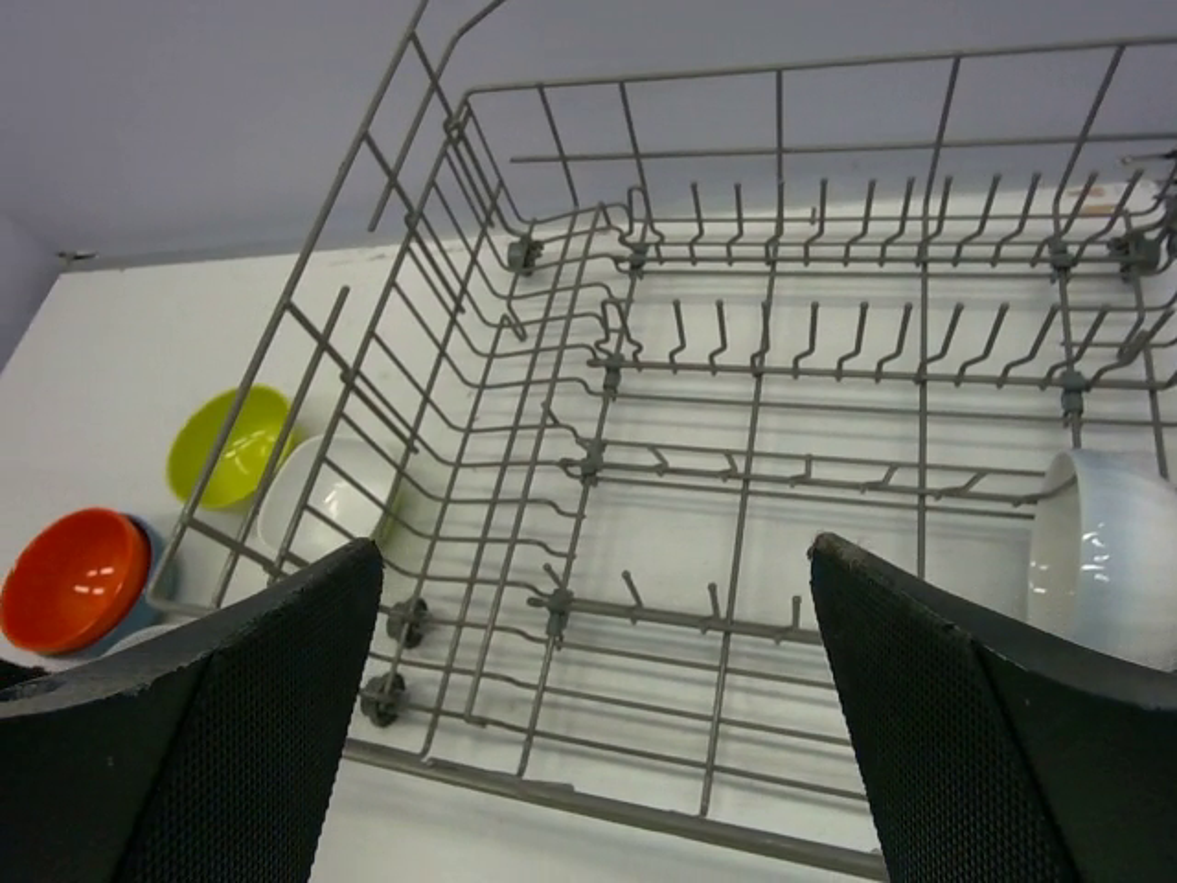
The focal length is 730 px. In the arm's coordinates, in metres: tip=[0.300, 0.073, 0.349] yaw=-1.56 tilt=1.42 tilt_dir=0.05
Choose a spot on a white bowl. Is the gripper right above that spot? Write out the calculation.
White bowl: pixel (1106, 523)
Where the gripper would land: (729, 761)
Offset right in the picture ≈ 0.177 m
Offset up in the picture ≈ 0.070 m
Picture right, in the arm's axes = (cos(yaw), sin(yaw)) = (cos(-1.56), sin(-1.56)) = (0.011, -1.000)
Picture up, in the arm's axes = (-sin(yaw), cos(yaw)) = (1.000, 0.011)
Move = offset right * picture right + offset up * picture up = 0.177 * (0.011, -1.000) + 0.070 * (1.000, 0.011) = (0.072, -0.176) m
Goal = tip + move = (0.300, 0.073) + (0.072, -0.176) = (0.372, -0.103) m
Distance to move = sqrt(0.072^2 + (-0.176)^2) = 0.190 m
Lined up (within 0.02 m)? 0.190 >= 0.02, so no
